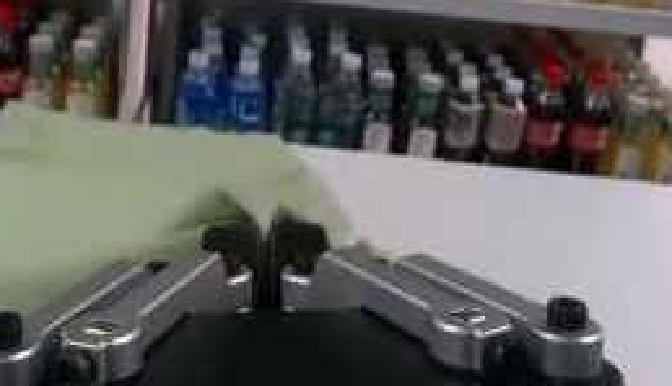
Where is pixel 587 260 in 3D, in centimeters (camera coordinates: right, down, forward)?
(13.3, 3.5, 47.3)

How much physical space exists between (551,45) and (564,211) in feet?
3.464

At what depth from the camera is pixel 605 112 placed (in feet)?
4.589

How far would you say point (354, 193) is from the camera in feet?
1.655

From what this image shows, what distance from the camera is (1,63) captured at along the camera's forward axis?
1309 mm

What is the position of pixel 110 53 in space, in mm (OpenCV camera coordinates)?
(-367, -227, 1364)

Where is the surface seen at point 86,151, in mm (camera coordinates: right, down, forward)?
(-145, -24, 491)

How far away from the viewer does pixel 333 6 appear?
154.5cm

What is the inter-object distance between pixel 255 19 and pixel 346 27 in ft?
0.541

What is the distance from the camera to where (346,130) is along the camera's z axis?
1.382m

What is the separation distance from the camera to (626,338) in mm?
413

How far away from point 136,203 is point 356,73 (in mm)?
930

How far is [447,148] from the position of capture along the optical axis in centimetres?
140.6

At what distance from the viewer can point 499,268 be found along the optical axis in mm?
452

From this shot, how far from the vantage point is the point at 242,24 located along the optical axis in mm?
1507

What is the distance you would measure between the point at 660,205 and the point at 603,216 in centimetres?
4.9

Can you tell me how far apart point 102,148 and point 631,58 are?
1283 mm

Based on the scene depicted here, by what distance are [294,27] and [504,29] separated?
39.3 cm
